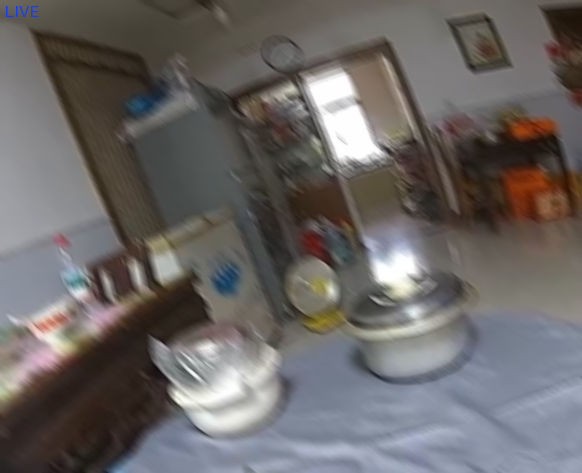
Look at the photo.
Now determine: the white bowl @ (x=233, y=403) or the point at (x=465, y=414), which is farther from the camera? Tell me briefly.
The white bowl @ (x=233, y=403) is farther.

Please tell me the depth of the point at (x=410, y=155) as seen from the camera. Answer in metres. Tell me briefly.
Close to 5.00 m.

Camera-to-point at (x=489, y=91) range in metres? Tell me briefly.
Maybe 4.40 m.

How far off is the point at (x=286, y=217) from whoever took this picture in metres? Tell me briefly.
That's 4.16 m.

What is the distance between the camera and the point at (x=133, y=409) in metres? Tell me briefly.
It's about 0.79 m away.

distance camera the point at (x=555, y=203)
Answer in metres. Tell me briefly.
3.80 m.

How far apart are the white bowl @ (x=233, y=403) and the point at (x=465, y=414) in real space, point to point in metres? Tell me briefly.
Around 0.33 m, point to point.

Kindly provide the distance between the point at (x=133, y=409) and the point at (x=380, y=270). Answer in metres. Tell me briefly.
Straight line: 3.19 m.

